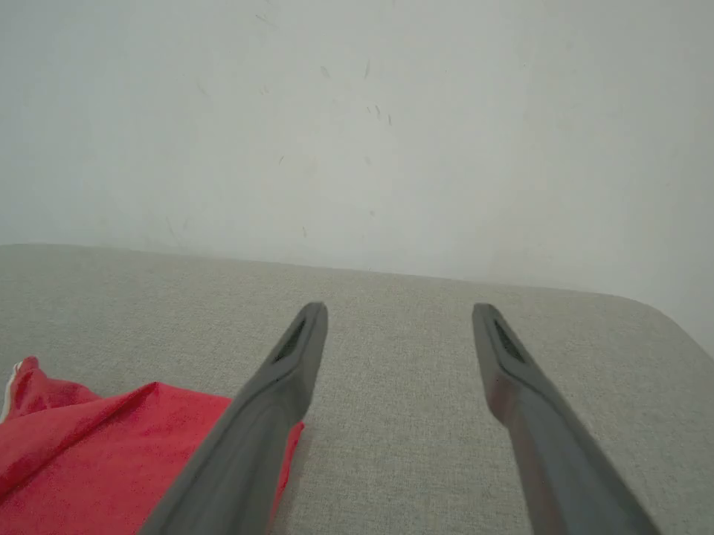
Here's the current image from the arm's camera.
<question>If you measured from the camera, would the spot at pixel (x=265, y=117) or the spot at pixel (x=38, y=397) be closer?</question>
<answer>The spot at pixel (x=38, y=397).</answer>
<question>Camera distance of the spot at pixel (x=144, y=438)? [centimeters]</question>
<answer>25.5 centimetres.</answer>
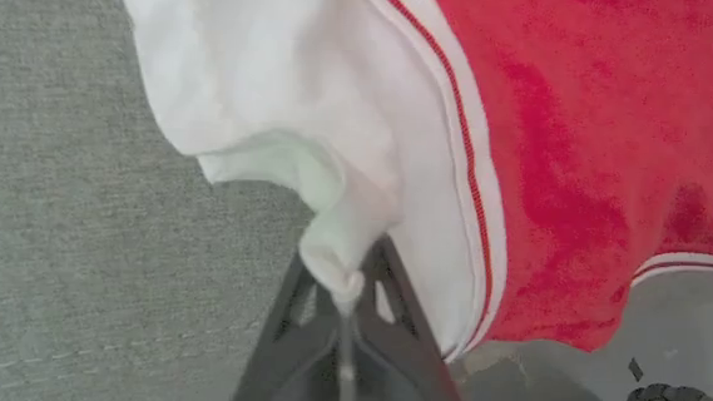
<question>If you measured from the camera, would the spot at pixel (x=286, y=15) or the spot at pixel (x=664, y=260) be closer?</question>
<answer>The spot at pixel (x=286, y=15).</answer>
<question>Camera distance of the spot at pixel (x=464, y=252)? [centimeters]</question>
<answer>17.0 centimetres.</answer>
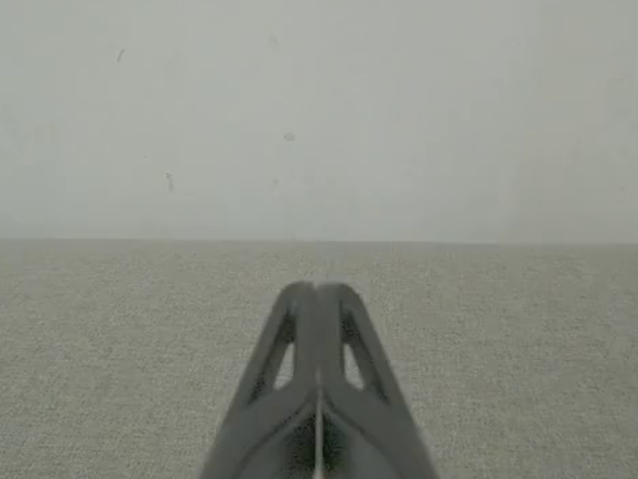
<question>If you measured from the camera, would the spot at pixel (x=334, y=31) or the spot at pixel (x=64, y=190) be closer?</question>
<answer>The spot at pixel (x=334, y=31).</answer>
<question>Camera distance of the spot at pixel (x=535, y=225)? [centimeters]</question>
<answer>64.3 centimetres.</answer>
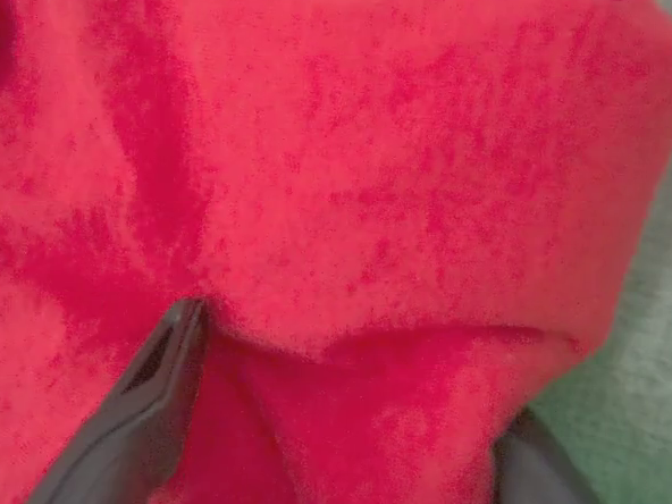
<question>If you measured from the camera, would the spot at pixel (x=536, y=472) or the spot at pixel (x=253, y=360) be closer?</question>
<answer>The spot at pixel (x=536, y=472).</answer>
<question>Camera distance of the spot at pixel (x=384, y=354)? [centimeters]</question>
<answer>8.7 centimetres.</answer>
